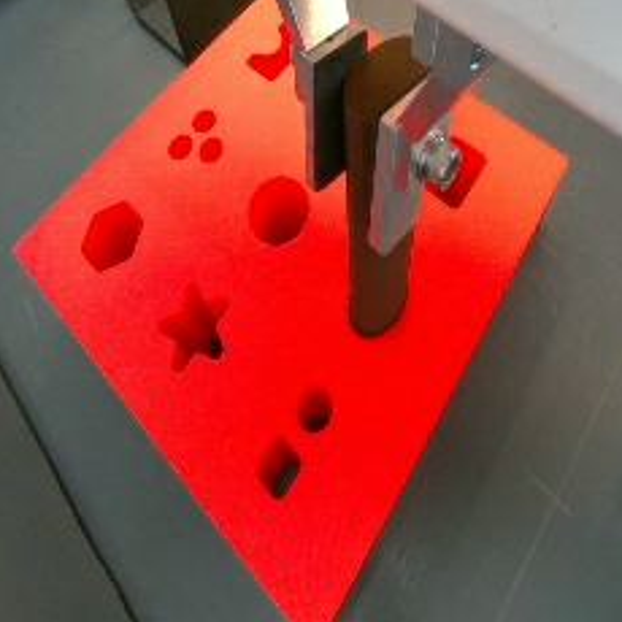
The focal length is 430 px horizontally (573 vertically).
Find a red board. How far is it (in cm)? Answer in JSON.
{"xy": [415, 463], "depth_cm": 18.4}
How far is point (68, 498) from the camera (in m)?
0.235
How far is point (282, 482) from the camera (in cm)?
21.5
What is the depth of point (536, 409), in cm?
23.7
